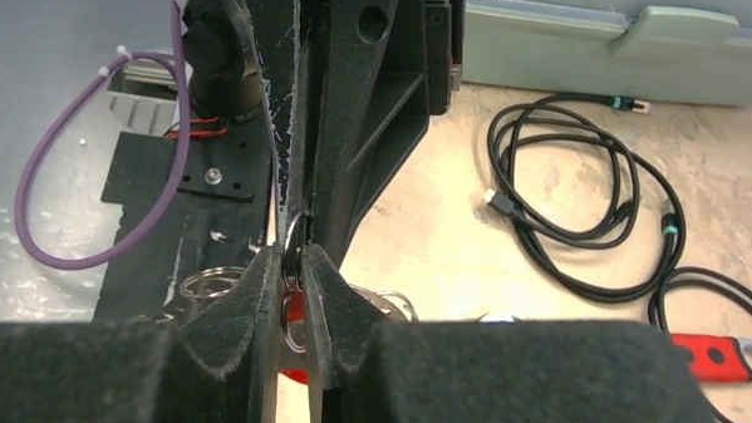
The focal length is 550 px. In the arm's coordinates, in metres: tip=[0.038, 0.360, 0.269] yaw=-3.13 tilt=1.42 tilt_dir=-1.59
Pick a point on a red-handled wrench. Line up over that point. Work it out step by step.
Red-handled wrench: pixel (712, 365)
Going straight down, the gripper lands at: (232, 401)
Gap right in the picture ≈ 0.009 m
Gap up in the picture ≈ -0.056 m (measured in the arm's xy plane; from this camera angle, the point appears above the landing spot)
Picture right, in the arm's axes = (cos(yaw), sin(yaw)) = (cos(-3.13), sin(-3.13)) = (-1.000, -0.012)
Picture up, in the arm's axes = (-sin(yaw), cos(yaw)) = (0.012, -1.000)
Move = gap right · picture right + gap up · picture up = 0.009 · (-1.000, -0.012) + (-0.056) · (0.012, -1.000) = (-0.010, 0.056) m
Goal = tip + move = (0.038, 0.360) + (-0.010, 0.056) = (0.028, 0.416) m
Length of the move = √((-0.010)² + 0.056²) = 0.057 m
Lined up already (within 0.02 m)? 0.057 ≥ 0.02, so no
